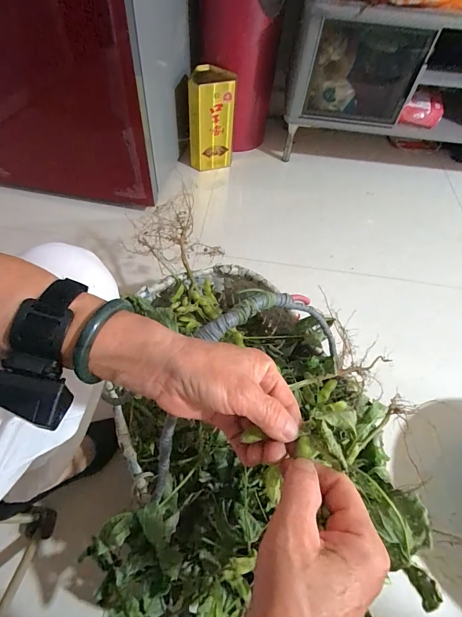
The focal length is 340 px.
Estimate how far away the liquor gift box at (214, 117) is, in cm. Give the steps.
Opposite edges: (210, 64), (210, 170)
True size ≈ 33.6 cm
Size in pixels = 170 − 64 = 106 px
Distance = focal length × true size / size in pixels = 340 × 33.6 / 106 = 107.8 cm
